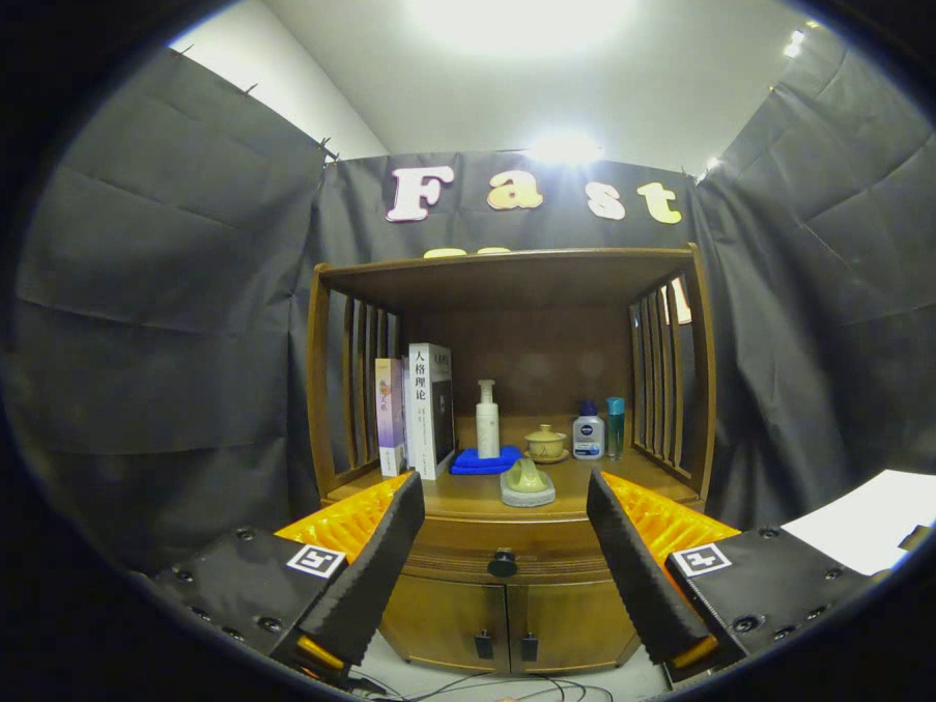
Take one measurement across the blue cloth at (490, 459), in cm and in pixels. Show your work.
Physical size ≈ 12.0 cm
Edge pixels: (454, 463), (521, 457)
Size in pixels = √((521 - 454)² + (463 - 457)²) = 67 px
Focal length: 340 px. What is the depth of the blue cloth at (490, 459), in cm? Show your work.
Distance from the camera = focal length · physical size / size in pixels = 340 · 12.0 / 67 = 60.9 cm
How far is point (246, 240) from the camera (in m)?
0.81
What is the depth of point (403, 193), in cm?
135.0
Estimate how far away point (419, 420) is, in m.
0.54
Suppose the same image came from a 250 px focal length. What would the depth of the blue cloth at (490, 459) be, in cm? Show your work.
Distance from the camera = focal length · physical size / size in pixels = 250 · 12.0 / 67 = 44.8 cm
